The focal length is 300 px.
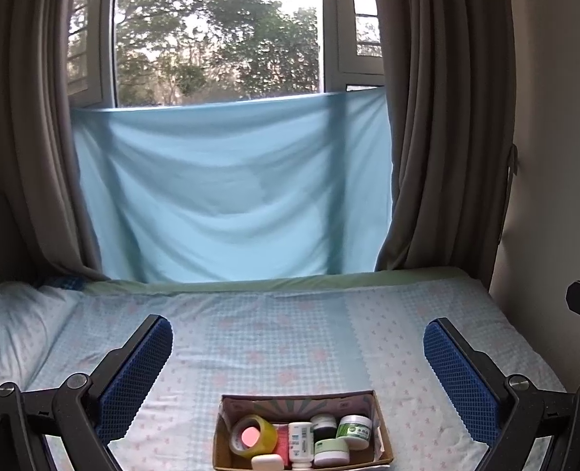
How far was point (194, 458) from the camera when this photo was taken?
0.470m

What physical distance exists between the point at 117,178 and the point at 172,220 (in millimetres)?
299

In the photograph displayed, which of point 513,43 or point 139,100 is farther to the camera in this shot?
point 139,100

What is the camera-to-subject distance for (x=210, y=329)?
32.58 inches

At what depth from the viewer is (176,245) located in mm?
1191

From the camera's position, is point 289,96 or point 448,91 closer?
point 448,91

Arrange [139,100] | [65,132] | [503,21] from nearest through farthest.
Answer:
[503,21] < [65,132] < [139,100]

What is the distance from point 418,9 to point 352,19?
0.960ft

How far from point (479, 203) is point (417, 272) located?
35.6 centimetres

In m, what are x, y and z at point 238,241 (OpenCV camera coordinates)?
(-0.206, 0.023, 1.184)

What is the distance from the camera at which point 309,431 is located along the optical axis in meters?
0.484

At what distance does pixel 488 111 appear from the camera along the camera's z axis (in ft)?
2.646

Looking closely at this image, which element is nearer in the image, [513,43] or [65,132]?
[513,43]

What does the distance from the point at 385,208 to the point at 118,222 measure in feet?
3.734

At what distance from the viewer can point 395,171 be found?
0.953m

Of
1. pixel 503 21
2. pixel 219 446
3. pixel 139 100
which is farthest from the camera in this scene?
pixel 139 100

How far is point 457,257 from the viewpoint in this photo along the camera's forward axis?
1.070 meters

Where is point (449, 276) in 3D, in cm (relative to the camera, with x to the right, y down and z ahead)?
(58.6, 15.3, 98.8)

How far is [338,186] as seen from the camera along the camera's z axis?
1127 mm

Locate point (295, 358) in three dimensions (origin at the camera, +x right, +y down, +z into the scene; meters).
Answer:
(0.012, 0.318, 0.726)

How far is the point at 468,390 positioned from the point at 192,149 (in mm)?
1117

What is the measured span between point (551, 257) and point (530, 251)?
110 millimetres

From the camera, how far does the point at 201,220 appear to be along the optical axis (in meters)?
1.146
